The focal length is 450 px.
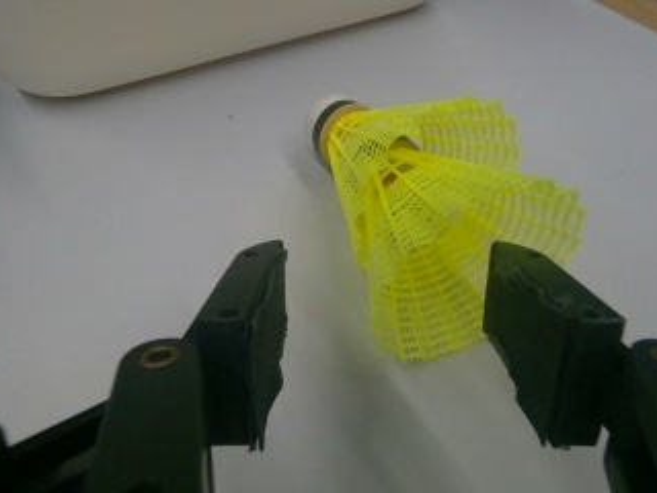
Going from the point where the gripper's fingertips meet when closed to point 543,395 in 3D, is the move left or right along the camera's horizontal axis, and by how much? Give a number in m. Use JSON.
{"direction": "right", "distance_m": 0.023}

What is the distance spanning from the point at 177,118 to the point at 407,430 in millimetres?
160

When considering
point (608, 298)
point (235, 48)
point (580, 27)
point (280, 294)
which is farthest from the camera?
point (580, 27)

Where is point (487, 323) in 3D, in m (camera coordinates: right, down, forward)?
(0.035, 0.017, 0.097)

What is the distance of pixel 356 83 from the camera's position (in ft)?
0.729

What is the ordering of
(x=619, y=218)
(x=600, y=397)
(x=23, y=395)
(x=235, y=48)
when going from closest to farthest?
1. (x=600, y=397)
2. (x=23, y=395)
3. (x=619, y=218)
4. (x=235, y=48)

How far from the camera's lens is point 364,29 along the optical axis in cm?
25.1

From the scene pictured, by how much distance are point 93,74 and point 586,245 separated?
21.4 cm

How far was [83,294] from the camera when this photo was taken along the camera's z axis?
0.488ft

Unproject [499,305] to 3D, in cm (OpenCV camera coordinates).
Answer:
(3.6, 1.2, 9.1)

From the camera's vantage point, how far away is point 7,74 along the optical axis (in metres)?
0.190

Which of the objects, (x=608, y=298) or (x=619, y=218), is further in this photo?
(x=619, y=218)

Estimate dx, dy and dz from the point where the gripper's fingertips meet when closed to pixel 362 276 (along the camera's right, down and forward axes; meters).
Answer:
(-0.002, 0.004, 0.044)

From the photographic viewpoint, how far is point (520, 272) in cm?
8.4

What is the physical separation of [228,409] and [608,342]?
0.200 feet

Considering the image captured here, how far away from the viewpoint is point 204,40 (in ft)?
0.679

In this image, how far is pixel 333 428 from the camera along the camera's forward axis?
12.6cm

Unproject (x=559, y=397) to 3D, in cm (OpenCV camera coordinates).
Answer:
(3.8, 2.5, 7.2)

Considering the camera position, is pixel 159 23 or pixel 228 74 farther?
pixel 228 74

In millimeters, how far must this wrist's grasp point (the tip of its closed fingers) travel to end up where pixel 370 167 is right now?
37

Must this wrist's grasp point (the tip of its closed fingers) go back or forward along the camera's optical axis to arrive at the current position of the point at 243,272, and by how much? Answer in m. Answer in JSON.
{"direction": "back", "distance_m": 0.024}

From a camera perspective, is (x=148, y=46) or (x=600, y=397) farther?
(x=148, y=46)

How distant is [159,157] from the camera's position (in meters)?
0.187

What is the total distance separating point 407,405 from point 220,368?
0.076 m

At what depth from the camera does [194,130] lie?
0.197m

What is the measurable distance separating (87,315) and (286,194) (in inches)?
3.17

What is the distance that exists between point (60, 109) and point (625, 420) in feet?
0.752
